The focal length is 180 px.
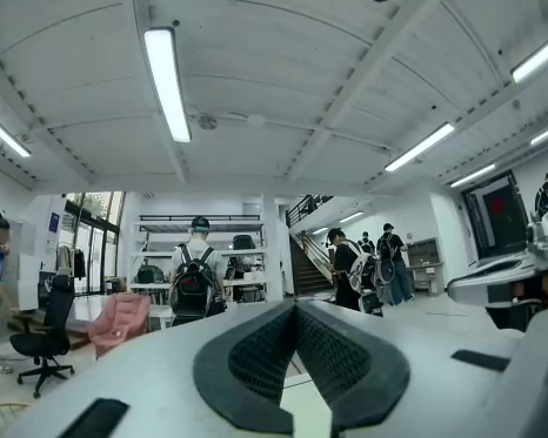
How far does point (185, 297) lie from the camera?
4.206 ft

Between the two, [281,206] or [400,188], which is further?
[281,206]

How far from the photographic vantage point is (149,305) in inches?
75.80

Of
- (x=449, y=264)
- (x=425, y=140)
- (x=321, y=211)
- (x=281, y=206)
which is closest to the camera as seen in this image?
(x=425, y=140)

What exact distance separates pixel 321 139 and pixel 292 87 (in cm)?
75.8

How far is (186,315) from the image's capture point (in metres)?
1.19

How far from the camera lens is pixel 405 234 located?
3.89 meters

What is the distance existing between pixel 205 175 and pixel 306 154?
184.3 centimetres

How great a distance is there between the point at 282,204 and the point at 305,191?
9.641ft

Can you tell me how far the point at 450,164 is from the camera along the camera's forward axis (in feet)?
9.30

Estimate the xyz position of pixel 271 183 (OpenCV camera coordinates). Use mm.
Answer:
(-61, -675, 3346)

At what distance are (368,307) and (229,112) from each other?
2603 mm

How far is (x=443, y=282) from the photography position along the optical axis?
9.351 feet

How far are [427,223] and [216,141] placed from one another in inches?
183.91

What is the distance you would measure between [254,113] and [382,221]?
4.49 meters

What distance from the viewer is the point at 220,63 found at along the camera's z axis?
1258 mm

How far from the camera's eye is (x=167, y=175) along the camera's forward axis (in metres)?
2.95

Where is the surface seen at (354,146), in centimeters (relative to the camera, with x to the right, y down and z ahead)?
(125.4, -115.7, 249.5)

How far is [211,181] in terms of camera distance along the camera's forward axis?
10.183 ft

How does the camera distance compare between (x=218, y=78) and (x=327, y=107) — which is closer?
(x=218, y=78)

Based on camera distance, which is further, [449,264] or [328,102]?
[449,264]

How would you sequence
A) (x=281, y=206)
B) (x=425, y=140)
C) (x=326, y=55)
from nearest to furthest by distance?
(x=326, y=55)
(x=425, y=140)
(x=281, y=206)

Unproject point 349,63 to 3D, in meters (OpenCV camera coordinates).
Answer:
(0.677, -1.462, 1.238)
